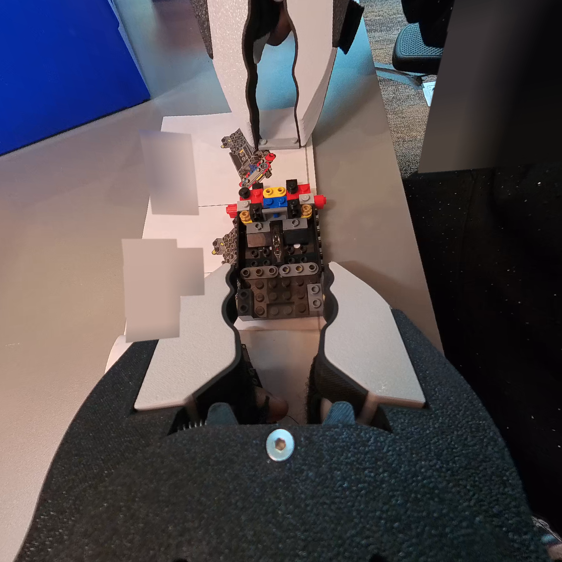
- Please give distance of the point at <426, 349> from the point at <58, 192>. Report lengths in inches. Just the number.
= 10.8
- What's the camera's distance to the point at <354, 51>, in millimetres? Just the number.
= 223
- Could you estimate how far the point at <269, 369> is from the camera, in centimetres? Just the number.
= 13.1
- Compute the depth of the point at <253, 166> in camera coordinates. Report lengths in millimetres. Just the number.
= 185
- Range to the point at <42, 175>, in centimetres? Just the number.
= 20.1
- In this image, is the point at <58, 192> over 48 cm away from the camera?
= No
